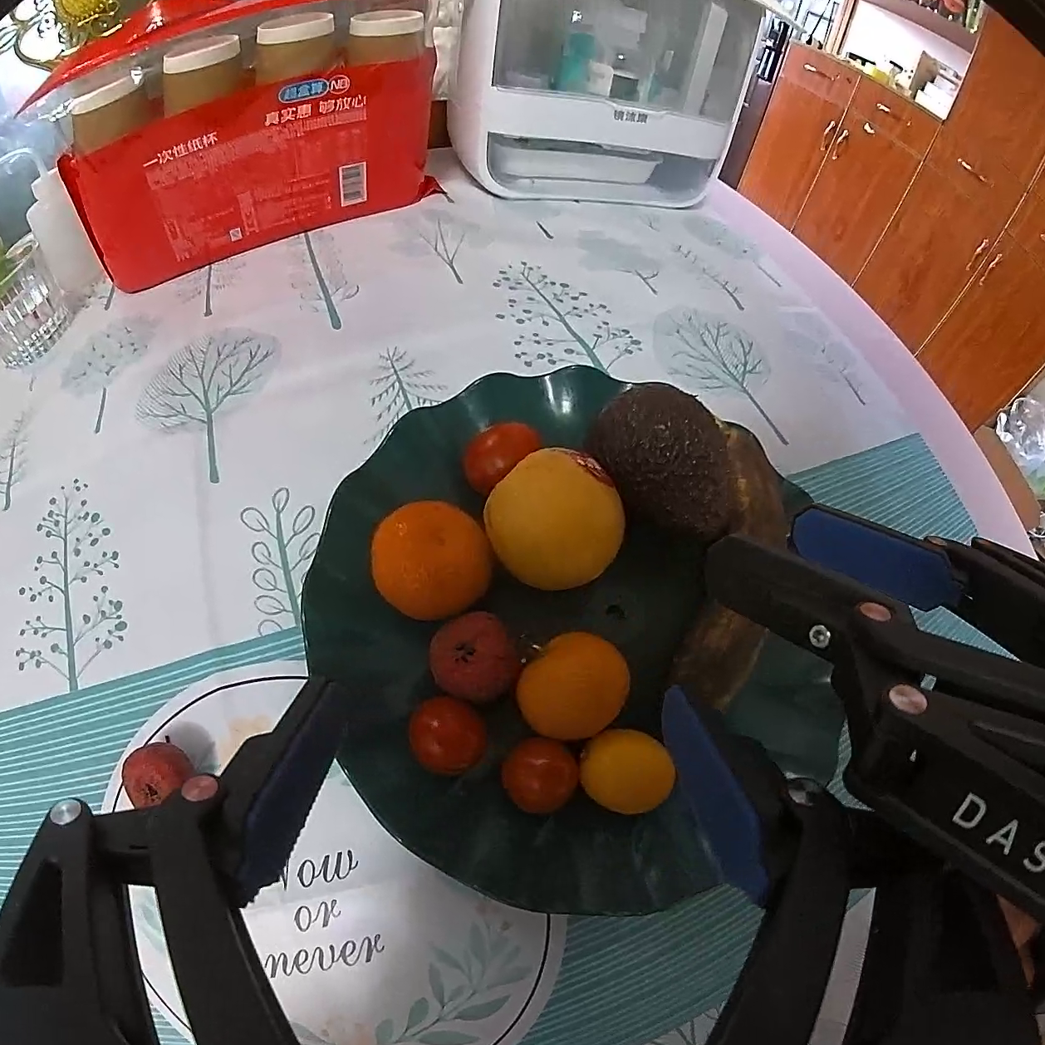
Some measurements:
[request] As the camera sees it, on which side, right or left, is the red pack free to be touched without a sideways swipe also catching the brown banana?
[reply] left
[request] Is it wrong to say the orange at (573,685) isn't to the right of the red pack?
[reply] yes
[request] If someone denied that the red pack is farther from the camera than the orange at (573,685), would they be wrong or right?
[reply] wrong
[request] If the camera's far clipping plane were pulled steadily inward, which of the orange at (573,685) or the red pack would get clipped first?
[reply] the red pack
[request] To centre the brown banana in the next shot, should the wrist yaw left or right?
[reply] right
